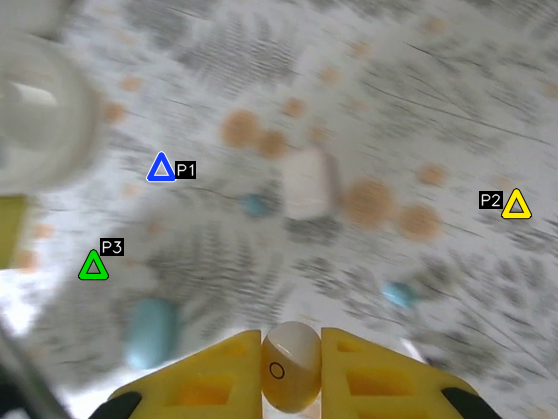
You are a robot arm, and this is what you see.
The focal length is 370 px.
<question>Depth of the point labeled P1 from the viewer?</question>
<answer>38.9 cm or so.</answer>
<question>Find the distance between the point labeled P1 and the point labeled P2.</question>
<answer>I get 32.3 cm.</answer>
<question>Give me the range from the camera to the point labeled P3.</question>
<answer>That's 39.6 cm.</answer>
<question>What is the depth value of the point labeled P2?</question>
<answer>It's 25.3 cm away.</answer>
